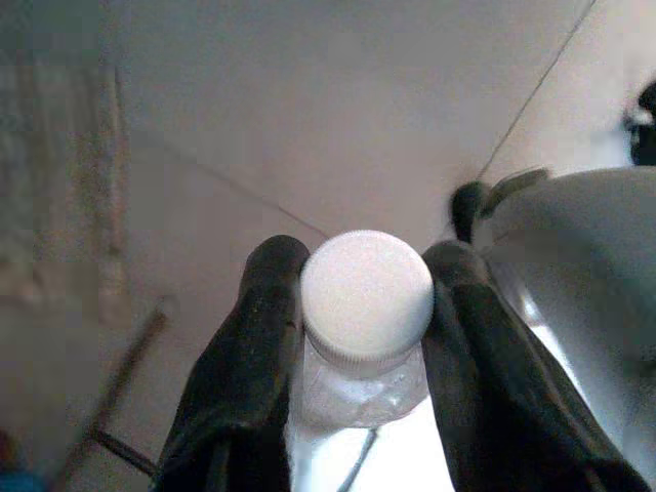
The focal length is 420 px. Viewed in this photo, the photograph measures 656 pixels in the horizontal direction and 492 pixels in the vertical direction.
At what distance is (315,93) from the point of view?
0.57 m

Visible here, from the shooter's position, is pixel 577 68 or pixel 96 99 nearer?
pixel 577 68

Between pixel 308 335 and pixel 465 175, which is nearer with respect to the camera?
pixel 308 335

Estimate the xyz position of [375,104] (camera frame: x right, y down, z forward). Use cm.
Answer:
(5.7, -19.0, 56.4)

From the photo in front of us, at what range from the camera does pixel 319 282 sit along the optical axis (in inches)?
3.34

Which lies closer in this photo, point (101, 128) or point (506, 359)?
point (506, 359)

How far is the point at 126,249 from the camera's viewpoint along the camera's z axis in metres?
0.70

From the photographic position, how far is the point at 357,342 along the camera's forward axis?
0.08 metres

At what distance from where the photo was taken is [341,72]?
56.2 cm

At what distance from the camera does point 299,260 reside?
92 millimetres

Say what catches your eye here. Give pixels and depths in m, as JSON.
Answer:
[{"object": "white cap", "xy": [365, 297], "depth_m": 0.083}]

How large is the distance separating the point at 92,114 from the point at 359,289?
0.69 m

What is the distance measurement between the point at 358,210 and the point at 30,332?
68.5cm

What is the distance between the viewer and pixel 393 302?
83mm

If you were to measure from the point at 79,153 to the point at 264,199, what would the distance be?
30.4 centimetres

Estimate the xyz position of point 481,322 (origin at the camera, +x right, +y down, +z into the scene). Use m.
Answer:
(0.024, 0.013, 0.068)

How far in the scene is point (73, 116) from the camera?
62.8cm

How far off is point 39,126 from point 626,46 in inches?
32.76
